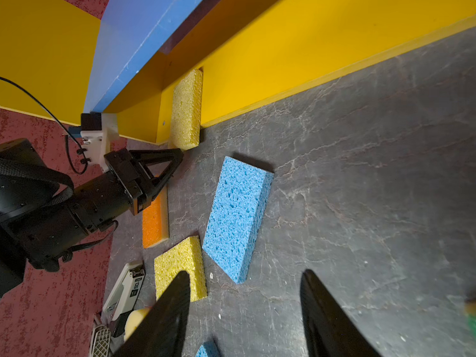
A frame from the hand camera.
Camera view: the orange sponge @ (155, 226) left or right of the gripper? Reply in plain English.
Relative to the gripper, the orange sponge @ (155, 226) is on the left.
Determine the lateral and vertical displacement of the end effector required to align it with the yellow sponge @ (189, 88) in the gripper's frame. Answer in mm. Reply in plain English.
The sideways and vertical offset from the gripper's axis to the yellow sponge @ (189, 88) is 88 mm left and 31 mm up.
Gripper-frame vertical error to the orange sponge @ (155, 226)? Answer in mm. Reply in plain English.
The up/down move of the end effector in its own frame that lines it up with the orange sponge @ (155, 226) is 179 mm down.
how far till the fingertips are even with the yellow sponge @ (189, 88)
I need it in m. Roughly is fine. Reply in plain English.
Moving straight along its axis, the tool tip reaches the level of the yellow sponge @ (189, 88) after 0.31 m.
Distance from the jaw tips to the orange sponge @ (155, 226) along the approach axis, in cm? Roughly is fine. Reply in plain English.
In the pointing direction, the distance still to close between the jaws and the orange sponge @ (155, 226) is 23 cm.
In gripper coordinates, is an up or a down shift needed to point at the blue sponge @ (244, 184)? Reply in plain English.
In the gripper's frame, the vertical direction toward the blue sponge @ (244, 184) is down.
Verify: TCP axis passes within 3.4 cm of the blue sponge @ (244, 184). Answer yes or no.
no
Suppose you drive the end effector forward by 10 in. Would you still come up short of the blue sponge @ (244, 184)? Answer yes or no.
no
